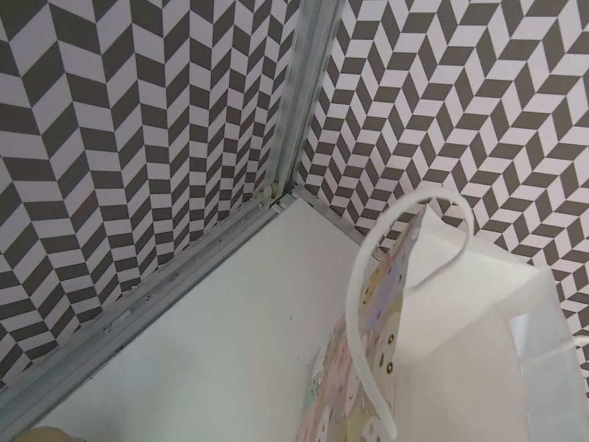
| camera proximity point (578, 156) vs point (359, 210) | Point (578, 156) |
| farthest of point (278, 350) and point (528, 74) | Point (278, 350) |
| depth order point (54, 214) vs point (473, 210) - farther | Point (473, 210) |
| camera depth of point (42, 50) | 28.7cm |
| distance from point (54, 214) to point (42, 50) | 12.4cm |
